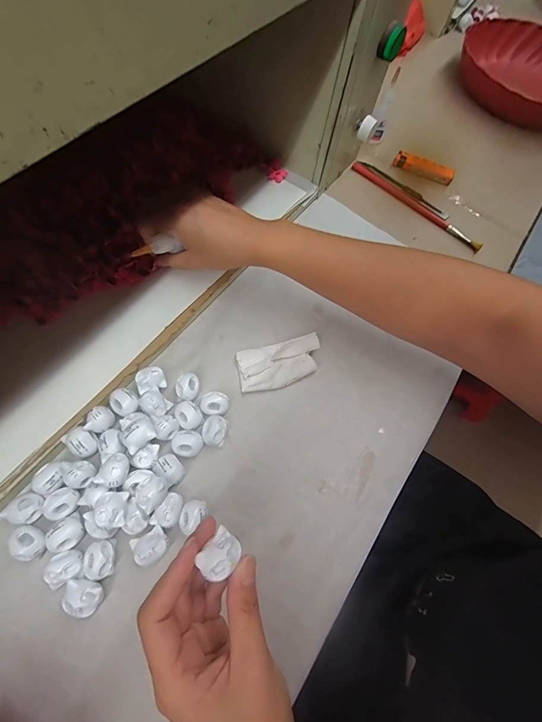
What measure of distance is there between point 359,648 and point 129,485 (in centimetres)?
22.8

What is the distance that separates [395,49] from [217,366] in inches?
13.84

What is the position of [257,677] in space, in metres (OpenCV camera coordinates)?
(-0.007, 0.161, 0.180)

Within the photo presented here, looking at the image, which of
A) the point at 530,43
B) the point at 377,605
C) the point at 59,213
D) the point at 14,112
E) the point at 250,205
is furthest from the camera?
the point at 530,43

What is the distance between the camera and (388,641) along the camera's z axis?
0.29 meters

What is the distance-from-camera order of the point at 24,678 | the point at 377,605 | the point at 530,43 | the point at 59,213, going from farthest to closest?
the point at 530,43
the point at 59,213
the point at 377,605
the point at 24,678

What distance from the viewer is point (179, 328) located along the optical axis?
1.120 ft

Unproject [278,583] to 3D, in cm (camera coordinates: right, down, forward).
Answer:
(0.6, 17.2, 27.3)

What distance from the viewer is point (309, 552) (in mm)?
286

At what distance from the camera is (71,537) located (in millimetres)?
261

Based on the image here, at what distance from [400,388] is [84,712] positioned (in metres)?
0.35

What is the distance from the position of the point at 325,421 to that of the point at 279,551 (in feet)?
0.38

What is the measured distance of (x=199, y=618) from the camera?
8.43 inches

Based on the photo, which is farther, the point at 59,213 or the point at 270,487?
the point at 59,213

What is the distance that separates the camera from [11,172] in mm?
135

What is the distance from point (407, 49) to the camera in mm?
604

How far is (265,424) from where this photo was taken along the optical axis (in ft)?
1.06

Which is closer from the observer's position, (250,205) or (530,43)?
(250,205)

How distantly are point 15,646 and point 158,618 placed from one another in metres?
0.15

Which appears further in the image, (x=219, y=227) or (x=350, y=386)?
(x=350, y=386)

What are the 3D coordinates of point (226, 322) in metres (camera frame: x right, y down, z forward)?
(-0.046, -0.040, 0.367)

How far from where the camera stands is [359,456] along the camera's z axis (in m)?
0.32

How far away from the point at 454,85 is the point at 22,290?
0.71 metres
